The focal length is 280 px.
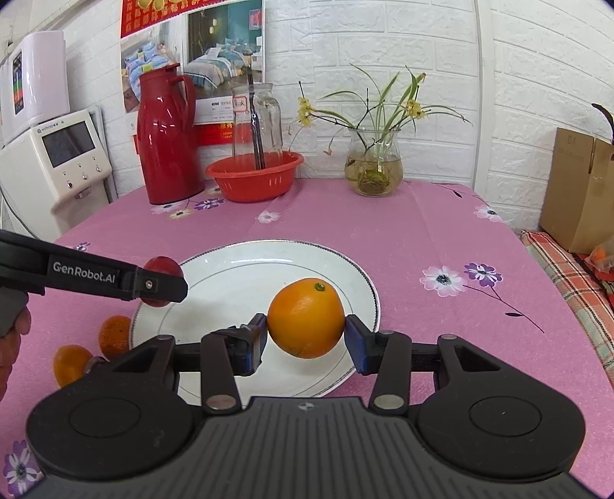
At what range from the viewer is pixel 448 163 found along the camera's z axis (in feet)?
1.75

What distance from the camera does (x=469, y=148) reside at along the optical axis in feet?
1.66

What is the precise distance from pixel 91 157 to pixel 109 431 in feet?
2.71

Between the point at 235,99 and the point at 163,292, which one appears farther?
the point at 235,99

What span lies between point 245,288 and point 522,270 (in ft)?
1.04

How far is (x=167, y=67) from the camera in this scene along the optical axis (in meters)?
0.44

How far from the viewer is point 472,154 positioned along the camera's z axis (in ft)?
1.68

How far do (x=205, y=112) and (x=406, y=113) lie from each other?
1.371 ft

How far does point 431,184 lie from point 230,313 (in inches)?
18.59

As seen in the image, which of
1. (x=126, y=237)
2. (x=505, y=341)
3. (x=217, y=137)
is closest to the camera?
(x=505, y=341)

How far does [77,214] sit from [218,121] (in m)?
0.47

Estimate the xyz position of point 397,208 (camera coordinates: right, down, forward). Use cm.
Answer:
(14.4, -6.5, 43.9)

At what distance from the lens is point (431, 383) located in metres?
0.17

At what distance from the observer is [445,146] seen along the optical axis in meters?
0.52

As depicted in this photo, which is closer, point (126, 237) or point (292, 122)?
point (126, 237)

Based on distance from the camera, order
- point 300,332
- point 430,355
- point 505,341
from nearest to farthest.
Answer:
point 430,355 < point 300,332 < point 505,341

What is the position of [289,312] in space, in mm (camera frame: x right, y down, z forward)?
(-8, 29, 128)

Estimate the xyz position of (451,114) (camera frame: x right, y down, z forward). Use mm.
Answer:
(292, -272, 481)

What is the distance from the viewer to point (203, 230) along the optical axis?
0.41m

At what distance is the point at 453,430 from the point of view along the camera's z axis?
43 mm

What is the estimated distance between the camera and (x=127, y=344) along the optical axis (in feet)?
0.59

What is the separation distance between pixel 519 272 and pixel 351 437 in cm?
32.9

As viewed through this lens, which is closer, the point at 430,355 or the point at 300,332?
the point at 430,355
